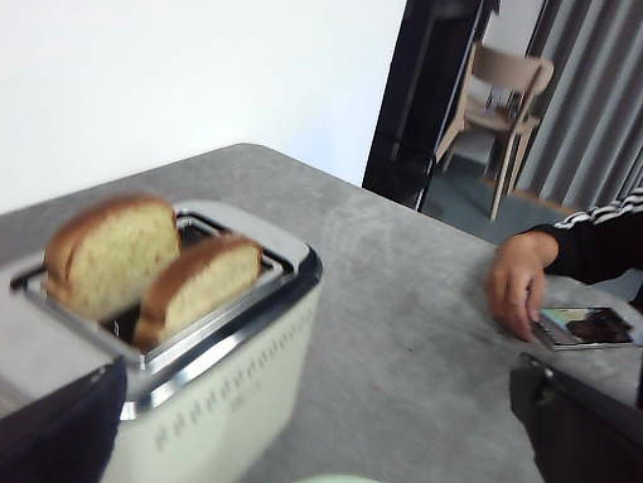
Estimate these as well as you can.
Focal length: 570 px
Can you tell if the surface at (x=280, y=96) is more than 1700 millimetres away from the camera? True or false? false
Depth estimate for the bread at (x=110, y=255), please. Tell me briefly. It's about 393 millimetres away.
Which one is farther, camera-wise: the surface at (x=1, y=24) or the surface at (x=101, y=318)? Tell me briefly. It would be the surface at (x=1, y=24).
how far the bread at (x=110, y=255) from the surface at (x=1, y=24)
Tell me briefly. I get 442 millimetres.
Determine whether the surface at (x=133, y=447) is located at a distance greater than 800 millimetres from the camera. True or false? false
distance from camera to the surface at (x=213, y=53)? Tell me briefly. Roughly 1000 millimetres.
